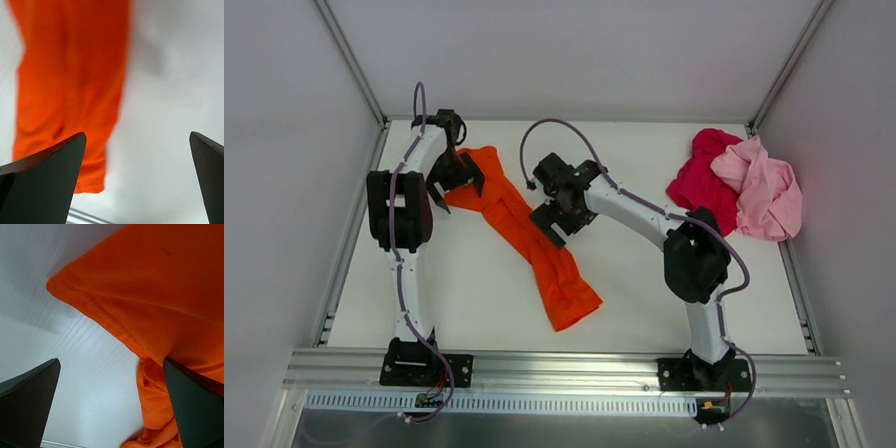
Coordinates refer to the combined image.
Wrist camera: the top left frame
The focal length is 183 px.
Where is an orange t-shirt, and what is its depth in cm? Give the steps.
Location: (72, 84)
Opposite edges: (17, 96), (121, 96)
Size in pixels = 121 - 17 = 104 px
Actual size: about 11.1 cm
Depth = focal length * actual size / size in pixels = 183 * 11.1 / 104 = 19.5 cm
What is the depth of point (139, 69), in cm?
19.1
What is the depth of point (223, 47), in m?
0.186
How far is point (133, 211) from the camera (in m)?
0.358
